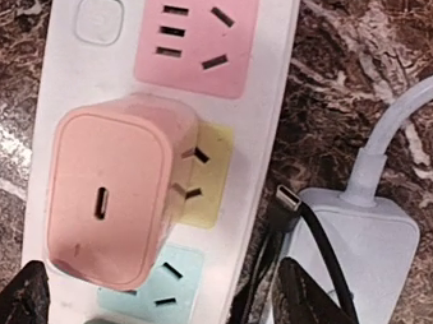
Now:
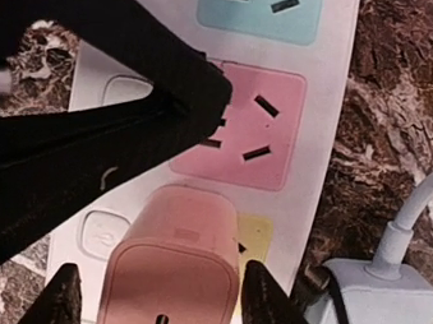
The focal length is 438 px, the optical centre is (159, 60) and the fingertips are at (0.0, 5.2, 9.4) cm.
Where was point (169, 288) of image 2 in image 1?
[108, 157]
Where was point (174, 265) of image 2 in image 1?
[111, 134]
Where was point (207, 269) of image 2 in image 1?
[141, 137]
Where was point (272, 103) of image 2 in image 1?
[228, 14]
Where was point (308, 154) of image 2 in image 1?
[265, 64]
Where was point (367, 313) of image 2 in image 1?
[336, 236]
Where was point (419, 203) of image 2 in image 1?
[390, 125]
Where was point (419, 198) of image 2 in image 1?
[390, 120]
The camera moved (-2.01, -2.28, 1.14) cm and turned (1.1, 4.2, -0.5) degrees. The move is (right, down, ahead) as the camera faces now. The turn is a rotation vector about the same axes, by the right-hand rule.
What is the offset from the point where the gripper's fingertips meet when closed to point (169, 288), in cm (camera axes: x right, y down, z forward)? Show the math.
Match in image 1: (108, 157)
Lens distortion: too large to triangulate
Depth ~ 7.9 cm
Right of the camera ~ 0.2 cm
Down from the camera ~ 4.6 cm
Offset = (right, down, depth) - fingertips = (0.2, 4.6, 7.9) - (0.0, 5.2, 9.4) = (0.2, -0.6, -1.5) cm
Between the fingers? maybe
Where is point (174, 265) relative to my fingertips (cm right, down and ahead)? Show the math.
Match in image 1: (111, 134)
Lens distortion: too large to triangulate
Depth ~ 8.0 cm
Right of the camera ~ 0.3 cm
Down from the camera ~ 4.0 cm
Offset = (right, down, depth) - fingertips = (0.3, 4.0, 8.0) - (0.0, 5.2, 9.4) = (0.3, -1.2, -1.4) cm
Between the fingers? maybe
